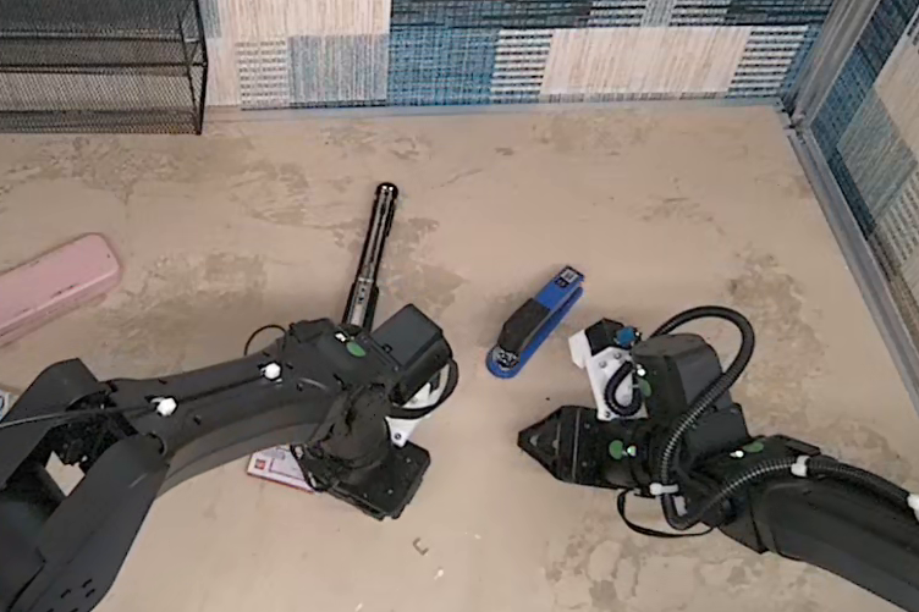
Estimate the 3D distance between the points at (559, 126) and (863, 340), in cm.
43.5
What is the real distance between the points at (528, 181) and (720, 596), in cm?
51.8
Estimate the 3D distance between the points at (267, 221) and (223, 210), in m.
0.06
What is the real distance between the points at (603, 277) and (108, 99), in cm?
68.2
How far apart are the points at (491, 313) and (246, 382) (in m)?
0.51
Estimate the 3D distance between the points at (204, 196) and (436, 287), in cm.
31.4
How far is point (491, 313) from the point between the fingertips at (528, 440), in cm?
17.7
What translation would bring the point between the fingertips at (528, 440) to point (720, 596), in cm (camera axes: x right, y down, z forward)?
16.4, 12.9, -5.4
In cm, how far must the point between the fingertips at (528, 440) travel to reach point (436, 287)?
22.3
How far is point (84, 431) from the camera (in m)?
0.53
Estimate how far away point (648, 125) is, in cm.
123.8
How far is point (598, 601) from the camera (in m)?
0.84
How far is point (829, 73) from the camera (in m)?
1.23
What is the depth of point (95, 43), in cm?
118.4
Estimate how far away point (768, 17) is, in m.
1.20
